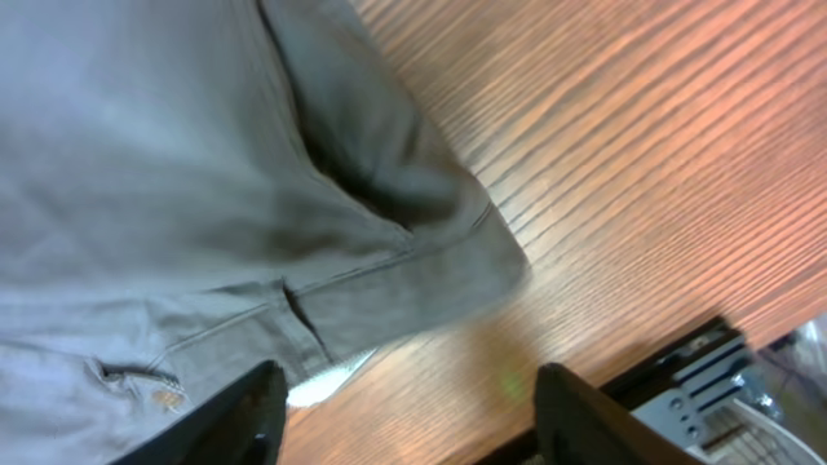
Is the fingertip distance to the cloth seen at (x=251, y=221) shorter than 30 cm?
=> Yes
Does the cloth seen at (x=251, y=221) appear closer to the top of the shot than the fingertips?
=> Yes
